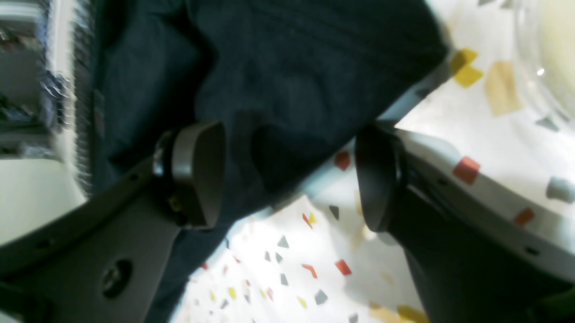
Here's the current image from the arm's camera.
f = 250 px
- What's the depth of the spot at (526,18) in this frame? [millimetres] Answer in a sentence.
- The distance between the lens and the spot at (526,18) is 72 millimetres.
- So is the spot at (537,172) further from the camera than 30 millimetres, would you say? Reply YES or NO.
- YES
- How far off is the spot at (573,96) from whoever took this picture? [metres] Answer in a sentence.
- From the viewpoint of this photo, the spot at (573,96) is 0.07 metres away.
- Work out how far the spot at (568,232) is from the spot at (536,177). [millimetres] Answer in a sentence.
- The 3D distance between the spot at (568,232) and the spot at (536,177) comes to 17 millimetres.
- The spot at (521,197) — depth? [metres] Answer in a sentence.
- The camera sees the spot at (521,197) at a depth of 0.08 metres.
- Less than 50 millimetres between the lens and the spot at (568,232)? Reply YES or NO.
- NO
